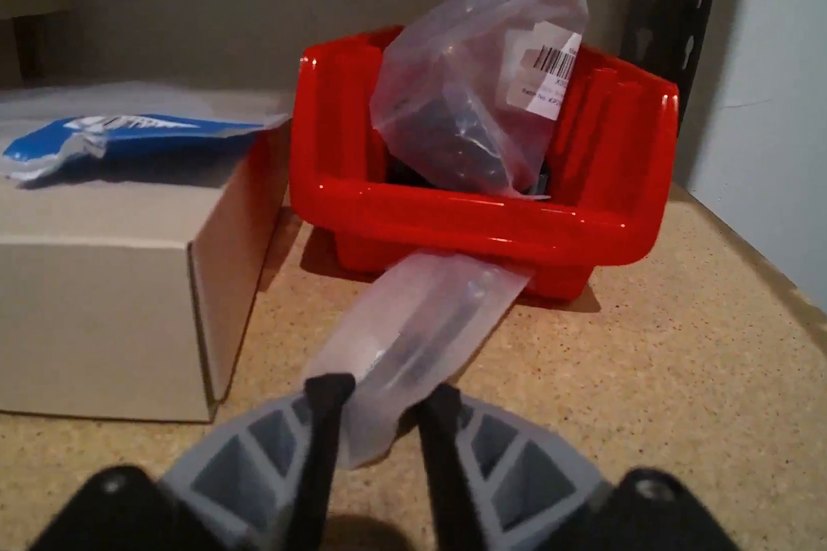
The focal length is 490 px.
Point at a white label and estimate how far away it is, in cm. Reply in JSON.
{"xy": [544, 54], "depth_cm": 15.8}
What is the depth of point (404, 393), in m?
0.117
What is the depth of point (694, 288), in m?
0.177
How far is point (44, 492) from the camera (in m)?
0.090
